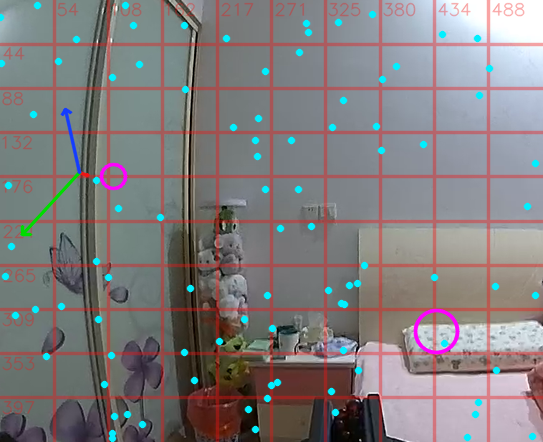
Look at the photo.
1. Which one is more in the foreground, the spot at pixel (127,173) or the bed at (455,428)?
The bed at (455,428) is the nearer one.
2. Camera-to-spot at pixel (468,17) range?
Depth: 212 centimetres.
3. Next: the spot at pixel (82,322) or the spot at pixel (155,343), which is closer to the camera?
Pretty sure it's the spot at pixel (82,322).
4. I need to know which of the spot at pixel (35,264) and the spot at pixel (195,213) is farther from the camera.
The spot at pixel (195,213) is farther.
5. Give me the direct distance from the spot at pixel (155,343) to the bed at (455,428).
Around 135 centimetres, point to point.
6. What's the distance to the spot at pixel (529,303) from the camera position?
Close to 185 centimetres.
